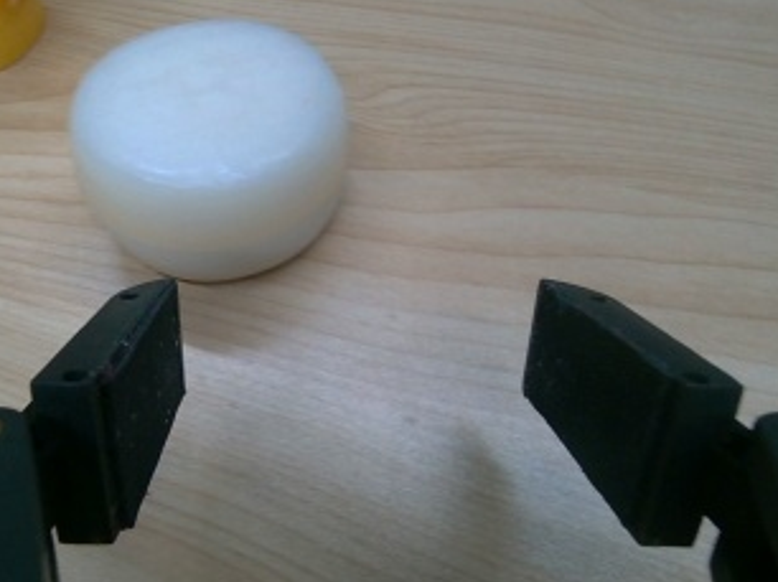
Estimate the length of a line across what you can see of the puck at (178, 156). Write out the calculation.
Actual size ~ 6.2 cm
Edge pixels: (77, 173), (347, 128)
Apparent size = sqrt((347 - 77)**2 + (173 - 128)**2) = 274 px
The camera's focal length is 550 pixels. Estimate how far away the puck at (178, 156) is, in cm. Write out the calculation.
Distance from the camera = focal length * actual size / apparent size = 550 * 6.2 / 274 = 12.4 cm
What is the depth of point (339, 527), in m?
0.11
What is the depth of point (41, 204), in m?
0.16
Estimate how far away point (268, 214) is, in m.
0.12
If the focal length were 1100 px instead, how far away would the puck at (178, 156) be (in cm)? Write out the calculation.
Distance from the camera = focal length * actual size / apparent size = 1100 * 6.2 / 274 = 24.9 cm
